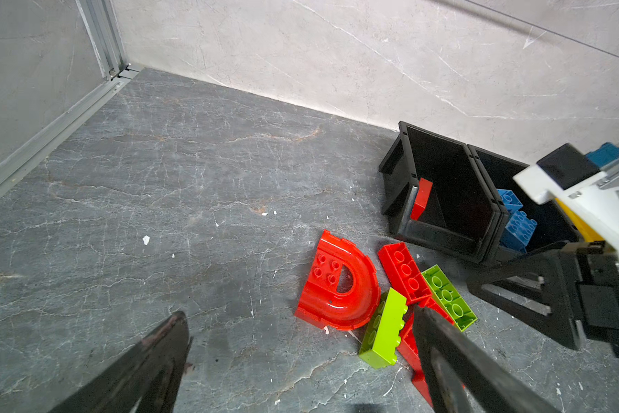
<question>How big is the sideways gap from the hand to the red arch at pixel <343, 289>, and which way? [centimetres] A rough figure will do.</question>
<answer>5 centimetres right</answer>
<question>Along the viewing direction, how far away is the red arch at pixel <343, 289>? [centimetres] A rough figure will do.</question>
<answer>~26 centimetres</answer>
